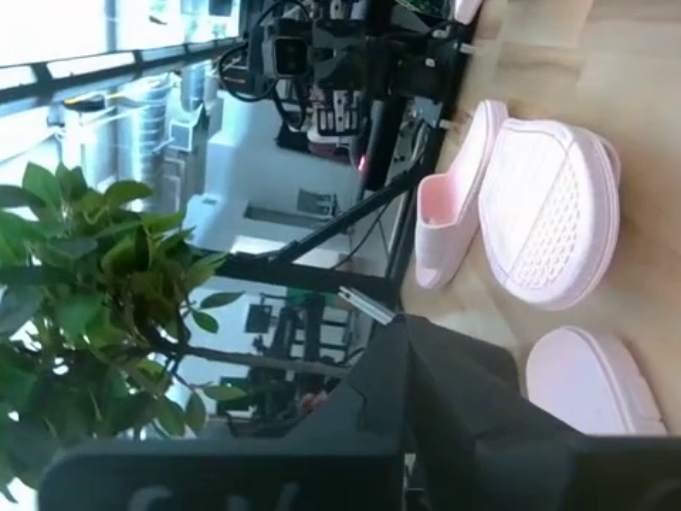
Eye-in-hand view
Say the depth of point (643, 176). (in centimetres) About 27 centimetres.
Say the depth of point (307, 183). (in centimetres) About 473 centimetres.
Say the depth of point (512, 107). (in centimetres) About 48 centimetres.
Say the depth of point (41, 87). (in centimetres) About 256 centimetres.
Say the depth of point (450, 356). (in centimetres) About 8 centimetres.
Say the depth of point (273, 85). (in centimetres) About 59 centimetres.
